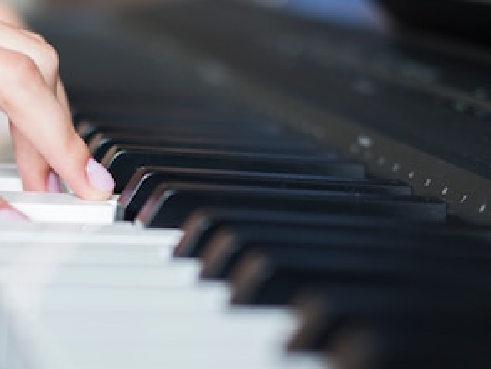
* **the black key at pixel (279, 200) range from camera (cm):** 58.4
* **point (163, 269) distance to camera (cm):** 53.7
* **point (243, 366) camera range (cm):** 47.2
* **point (69, 212) distance from viewpoint (cm):** 59.8
